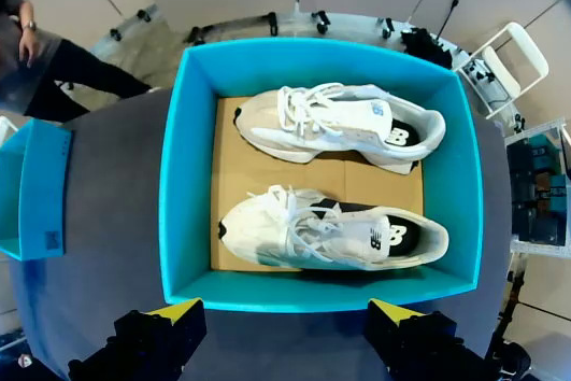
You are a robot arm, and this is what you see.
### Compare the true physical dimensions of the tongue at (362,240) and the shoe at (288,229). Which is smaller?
the tongue

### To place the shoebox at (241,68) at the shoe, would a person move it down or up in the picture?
down

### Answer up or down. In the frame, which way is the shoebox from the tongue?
up

